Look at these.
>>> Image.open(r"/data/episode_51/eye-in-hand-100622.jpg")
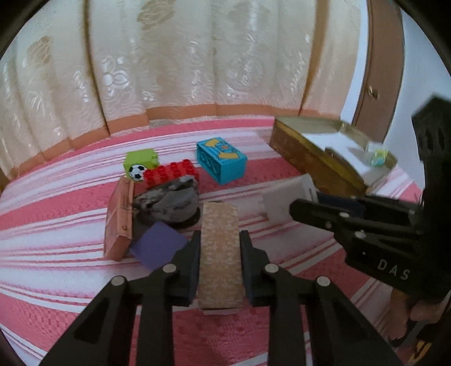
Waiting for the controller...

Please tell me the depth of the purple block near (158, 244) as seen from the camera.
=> 12.8 centimetres
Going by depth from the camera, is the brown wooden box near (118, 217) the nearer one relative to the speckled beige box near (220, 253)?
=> no
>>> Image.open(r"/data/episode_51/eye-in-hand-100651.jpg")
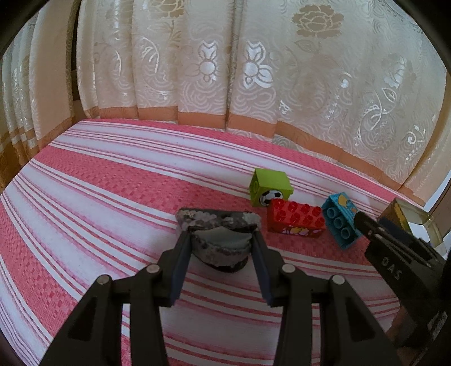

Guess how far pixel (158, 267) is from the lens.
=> 7.5 centimetres
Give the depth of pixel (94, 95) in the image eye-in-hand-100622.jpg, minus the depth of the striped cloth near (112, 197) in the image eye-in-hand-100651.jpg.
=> 5.5 centimetres
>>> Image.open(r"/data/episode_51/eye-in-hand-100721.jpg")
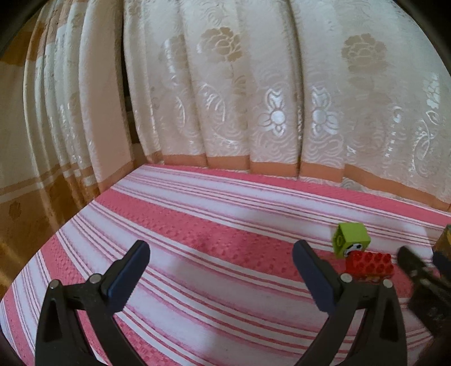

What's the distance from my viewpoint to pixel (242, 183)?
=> 31.6 centimetres
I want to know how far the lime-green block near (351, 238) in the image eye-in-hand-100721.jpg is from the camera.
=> 14.5 centimetres
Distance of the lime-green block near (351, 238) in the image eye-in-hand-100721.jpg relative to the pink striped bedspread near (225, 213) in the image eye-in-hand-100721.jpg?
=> 17.3 centimetres
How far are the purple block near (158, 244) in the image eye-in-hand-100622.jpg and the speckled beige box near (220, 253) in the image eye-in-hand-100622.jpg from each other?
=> 5.7 centimetres
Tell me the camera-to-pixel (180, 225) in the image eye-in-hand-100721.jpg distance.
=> 23.4 centimetres
